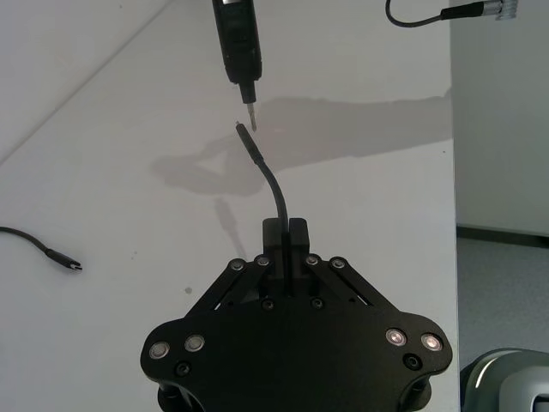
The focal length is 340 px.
the spot at pixel (x=526, y=318) distance from lens (meters): 1.050
the spot at pixel (x=310, y=104) distance from lens (meters): 0.381
the spot at pixel (x=125, y=193) distance from lens (meters): 0.345
the spot at pixel (x=443, y=166) distance from lens (meters): 0.292
the spot at pixel (x=28, y=299) distance from lens (meters): 0.286
the spot at pixel (x=160, y=185) distance from lens (meters): 0.342
measured depth of the spot at pixel (x=498, y=239) (meters): 1.240
